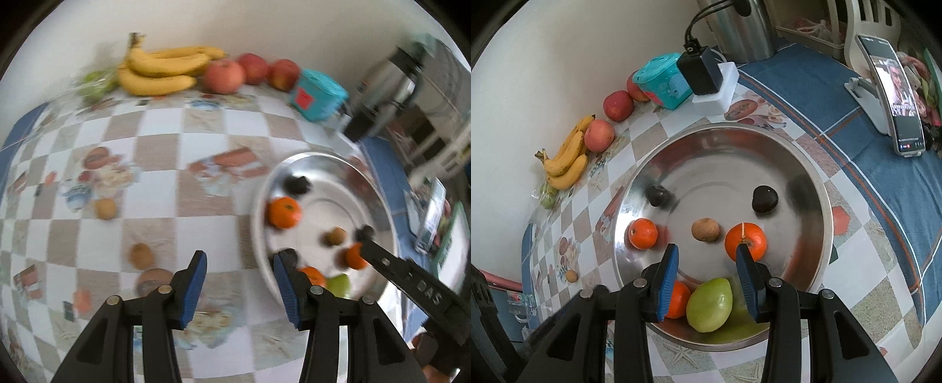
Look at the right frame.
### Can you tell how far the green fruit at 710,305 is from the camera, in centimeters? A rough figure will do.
13 cm

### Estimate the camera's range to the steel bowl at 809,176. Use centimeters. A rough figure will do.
14 cm

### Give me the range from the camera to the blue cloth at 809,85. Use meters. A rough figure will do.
0.20 m

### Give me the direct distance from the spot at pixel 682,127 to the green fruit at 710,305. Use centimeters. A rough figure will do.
25 cm

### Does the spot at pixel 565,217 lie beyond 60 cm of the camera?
no

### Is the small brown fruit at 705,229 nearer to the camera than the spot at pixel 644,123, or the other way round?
the small brown fruit at 705,229

